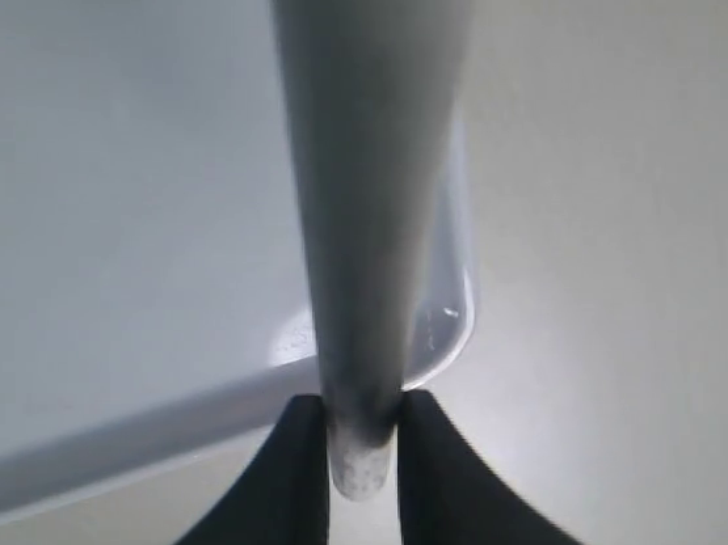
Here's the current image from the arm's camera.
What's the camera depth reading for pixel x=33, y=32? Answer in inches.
5.7

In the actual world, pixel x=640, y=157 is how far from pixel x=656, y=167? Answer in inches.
0.3

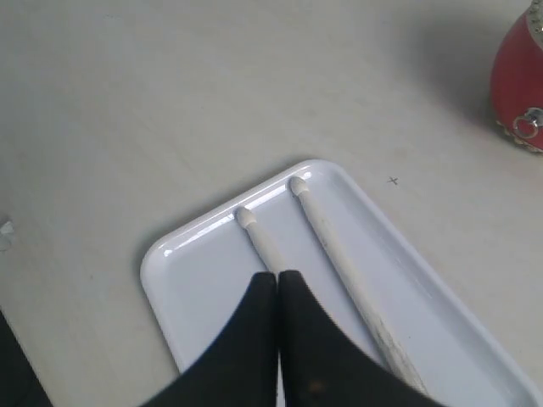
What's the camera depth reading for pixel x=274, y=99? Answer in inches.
17.5

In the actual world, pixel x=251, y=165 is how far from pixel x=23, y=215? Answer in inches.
8.5

